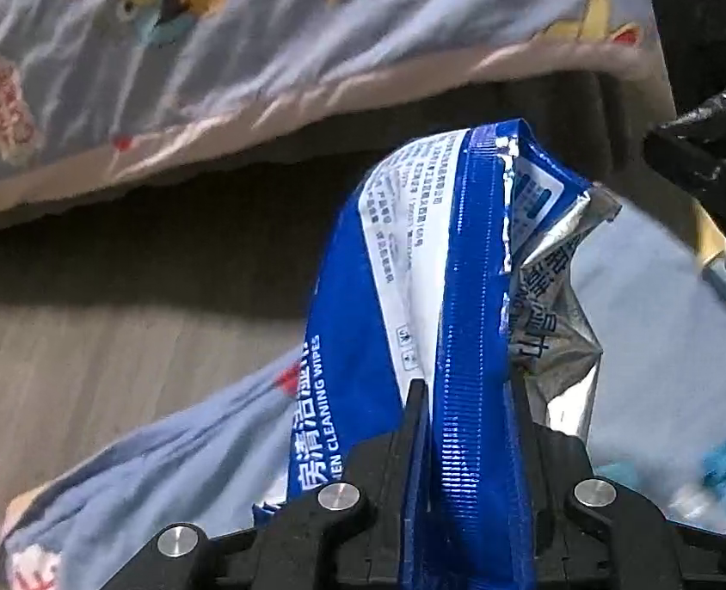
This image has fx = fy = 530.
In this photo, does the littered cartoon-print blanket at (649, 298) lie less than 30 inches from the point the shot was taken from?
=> Yes
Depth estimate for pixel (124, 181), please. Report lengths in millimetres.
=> Around 612 millimetres.
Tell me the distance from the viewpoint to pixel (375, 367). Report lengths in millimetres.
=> Roughly 133 millimetres from the viewpoint.
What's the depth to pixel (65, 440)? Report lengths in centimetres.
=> The depth is 62.6 centimetres.
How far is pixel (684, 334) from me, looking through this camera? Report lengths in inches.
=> Roughly 10.6 inches.
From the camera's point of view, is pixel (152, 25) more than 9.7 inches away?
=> Yes
